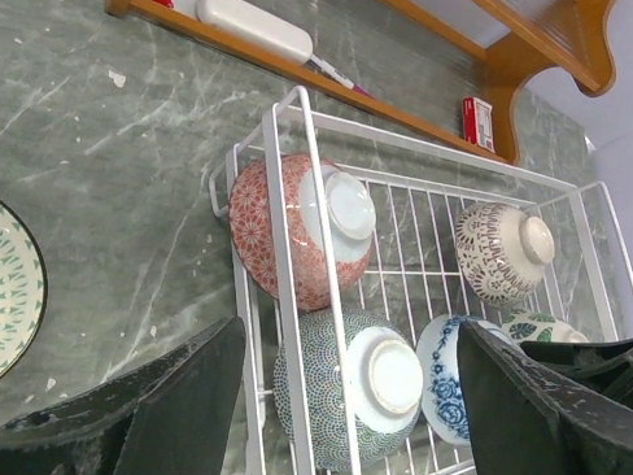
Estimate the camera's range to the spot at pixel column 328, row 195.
Roughly 333 mm from the viewpoint.
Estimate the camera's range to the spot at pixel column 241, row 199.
Roughly 337 mm from the viewpoint.
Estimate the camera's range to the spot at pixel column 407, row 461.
Roughly 434 mm from the viewpoint.
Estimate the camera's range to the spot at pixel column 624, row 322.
Roughly 803 mm from the viewpoint.
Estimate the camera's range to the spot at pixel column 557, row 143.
Roughly 819 mm from the viewpoint.
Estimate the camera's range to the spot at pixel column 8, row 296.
Roughly 274 mm from the viewpoint.
